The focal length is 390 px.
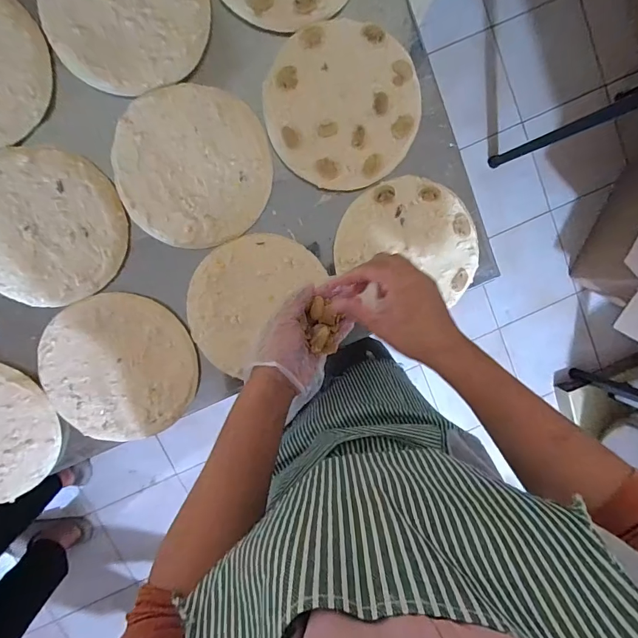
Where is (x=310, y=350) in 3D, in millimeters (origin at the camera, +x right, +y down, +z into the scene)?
(-10, 36, 449)

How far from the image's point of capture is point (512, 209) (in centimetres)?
130.9

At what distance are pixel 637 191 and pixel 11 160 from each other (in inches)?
58.47

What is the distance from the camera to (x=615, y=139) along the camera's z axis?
129.8cm

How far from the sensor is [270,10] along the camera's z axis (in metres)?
0.500

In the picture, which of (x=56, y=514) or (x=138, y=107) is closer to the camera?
(x=138, y=107)

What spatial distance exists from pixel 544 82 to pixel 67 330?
1.497m

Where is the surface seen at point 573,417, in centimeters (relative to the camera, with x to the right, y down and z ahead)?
(87.8, 33.8, 135.3)

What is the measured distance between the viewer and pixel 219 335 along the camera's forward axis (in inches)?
21.66

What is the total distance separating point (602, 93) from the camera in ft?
4.223

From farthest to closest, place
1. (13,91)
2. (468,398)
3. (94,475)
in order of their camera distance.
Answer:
(94,475) > (13,91) > (468,398)

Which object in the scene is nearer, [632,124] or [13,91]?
[13,91]

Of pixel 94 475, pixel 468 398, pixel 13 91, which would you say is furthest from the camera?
pixel 94 475

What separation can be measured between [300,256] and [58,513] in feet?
4.349

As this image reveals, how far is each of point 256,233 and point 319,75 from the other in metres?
0.220

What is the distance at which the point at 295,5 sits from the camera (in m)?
0.499

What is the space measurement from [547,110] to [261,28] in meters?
1.148

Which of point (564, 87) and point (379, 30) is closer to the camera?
point (379, 30)

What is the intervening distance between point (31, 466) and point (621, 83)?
1.822 meters

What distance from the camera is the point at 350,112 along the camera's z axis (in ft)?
1.711

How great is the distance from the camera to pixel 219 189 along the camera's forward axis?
20.81 inches

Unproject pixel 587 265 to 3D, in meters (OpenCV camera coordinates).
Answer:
(0.902, -0.178, 1.318)

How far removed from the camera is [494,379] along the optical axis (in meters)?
0.365
